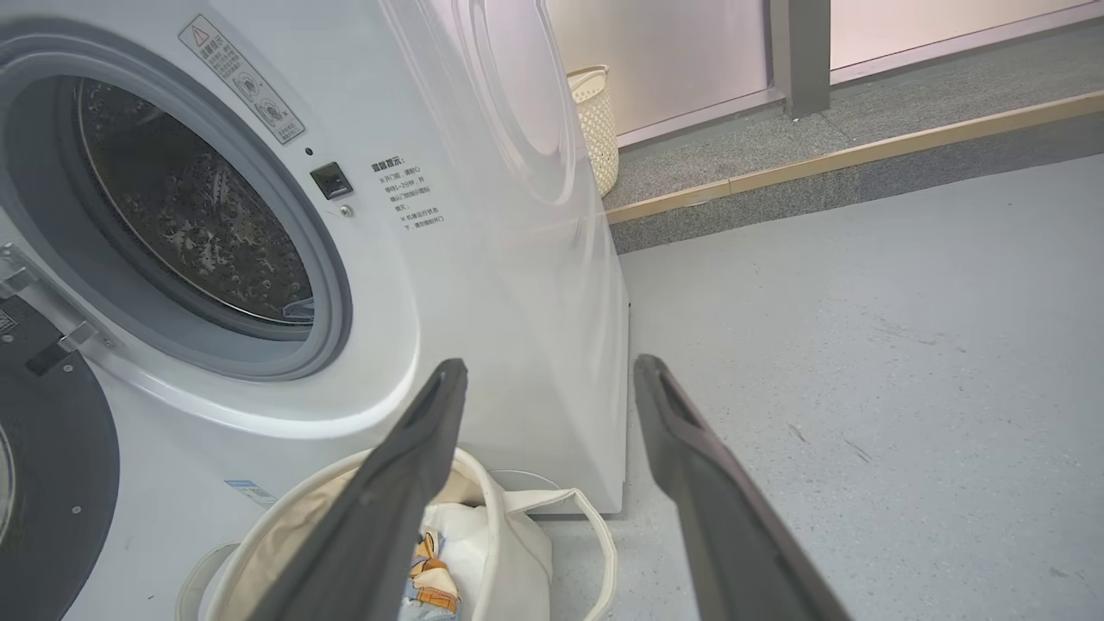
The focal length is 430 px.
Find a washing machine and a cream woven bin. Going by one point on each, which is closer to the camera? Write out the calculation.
Washing machine: pixel (304, 216), depth ≈ 31.9 cm
Cream woven bin: pixel (588, 78), depth ≈ 85.9 cm
Depths: 31.9 < 85.9
Closer: washing machine
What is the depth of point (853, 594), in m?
0.389
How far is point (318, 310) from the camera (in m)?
0.377
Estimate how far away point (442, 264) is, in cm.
30.3
